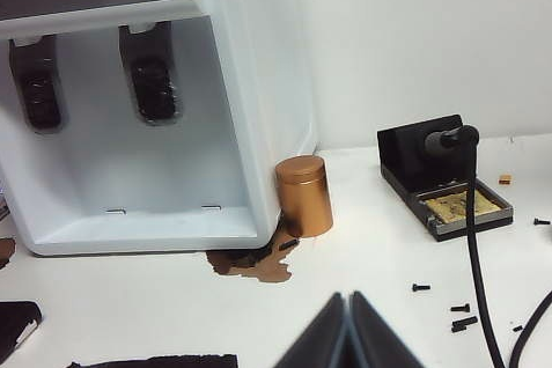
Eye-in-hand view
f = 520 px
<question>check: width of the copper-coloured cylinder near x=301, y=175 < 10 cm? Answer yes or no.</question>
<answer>yes</answer>
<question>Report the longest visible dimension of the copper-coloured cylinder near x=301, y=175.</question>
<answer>7.5 cm</answer>
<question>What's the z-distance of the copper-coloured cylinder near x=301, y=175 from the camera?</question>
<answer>46.2 cm</answer>
